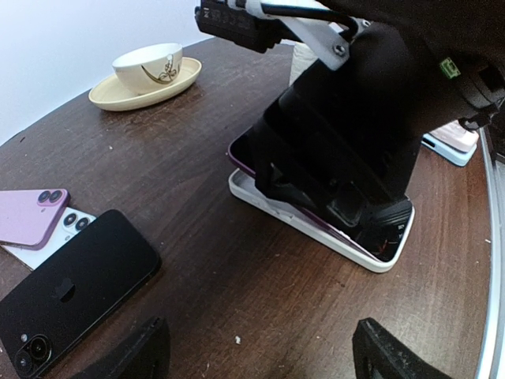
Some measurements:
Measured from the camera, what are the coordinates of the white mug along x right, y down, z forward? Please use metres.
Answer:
[-0.159, -0.183, 0.326]
